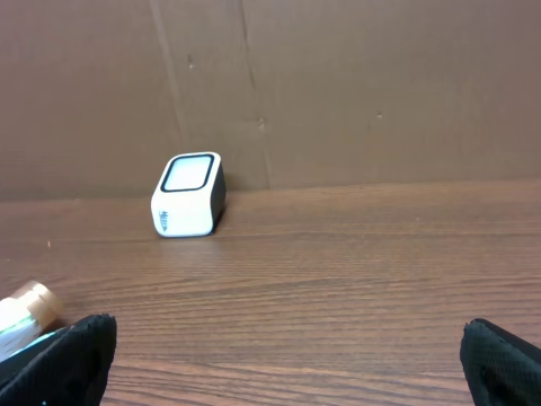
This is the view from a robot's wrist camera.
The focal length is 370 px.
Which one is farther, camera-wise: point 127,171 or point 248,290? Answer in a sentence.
Measured from the camera, the farther of point 127,171 and point 248,290 is point 127,171.
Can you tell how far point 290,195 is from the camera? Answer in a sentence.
The camera sees point 290,195 at a depth of 62.7 cm.
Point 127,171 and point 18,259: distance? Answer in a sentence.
The segment joining point 127,171 and point 18,259 has a length of 23.9 cm.
